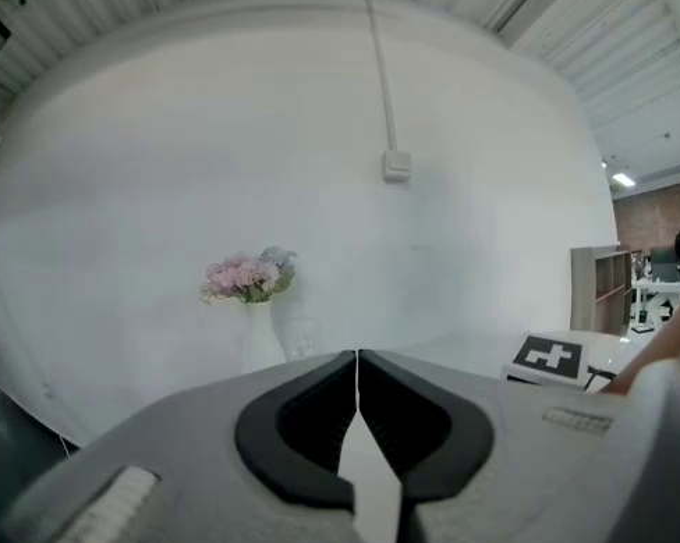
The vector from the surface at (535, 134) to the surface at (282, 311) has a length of 146.0 cm.
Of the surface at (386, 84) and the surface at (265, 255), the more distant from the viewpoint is the surface at (386, 84).
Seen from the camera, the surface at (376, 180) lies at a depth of 62.0 cm.
